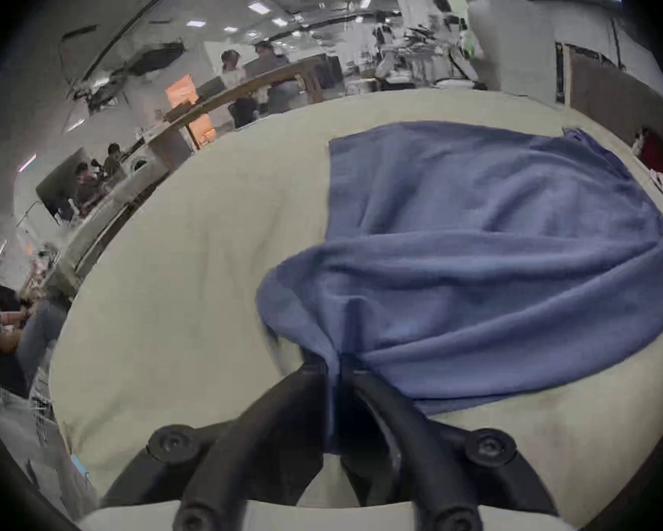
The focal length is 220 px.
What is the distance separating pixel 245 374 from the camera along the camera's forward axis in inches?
4.88

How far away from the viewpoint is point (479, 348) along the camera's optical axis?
9.1 cm

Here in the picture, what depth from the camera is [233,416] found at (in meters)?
0.106

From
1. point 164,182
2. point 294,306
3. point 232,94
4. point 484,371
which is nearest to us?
point 484,371

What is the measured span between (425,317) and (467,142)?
0.232 meters

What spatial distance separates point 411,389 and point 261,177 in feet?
1.120

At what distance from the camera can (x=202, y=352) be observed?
0.462 ft

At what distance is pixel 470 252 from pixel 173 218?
45.0cm

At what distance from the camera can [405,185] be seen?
0.181 meters

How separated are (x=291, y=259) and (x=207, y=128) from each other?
7267mm

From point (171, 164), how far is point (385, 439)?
2.560 meters

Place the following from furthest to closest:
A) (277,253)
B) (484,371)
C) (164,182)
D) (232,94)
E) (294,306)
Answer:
(232,94), (164,182), (277,253), (294,306), (484,371)

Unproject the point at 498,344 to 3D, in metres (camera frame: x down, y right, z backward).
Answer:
(0.042, 0.087, -0.088)

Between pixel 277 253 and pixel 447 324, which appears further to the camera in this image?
pixel 277 253

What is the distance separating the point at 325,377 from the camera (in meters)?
0.094

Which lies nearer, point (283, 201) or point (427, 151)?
point (427, 151)

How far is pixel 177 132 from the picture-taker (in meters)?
1.742

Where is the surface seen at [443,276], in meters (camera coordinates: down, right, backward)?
(0.006, 0.063, -0.113)

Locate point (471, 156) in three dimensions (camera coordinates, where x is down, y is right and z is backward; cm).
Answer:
(-12.0, 15.4, -18.9)

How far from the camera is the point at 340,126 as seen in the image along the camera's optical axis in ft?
1.374

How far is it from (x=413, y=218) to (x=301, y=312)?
10.9 cm

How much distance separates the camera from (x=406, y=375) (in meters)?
0.098

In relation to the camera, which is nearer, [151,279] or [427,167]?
[427,167]
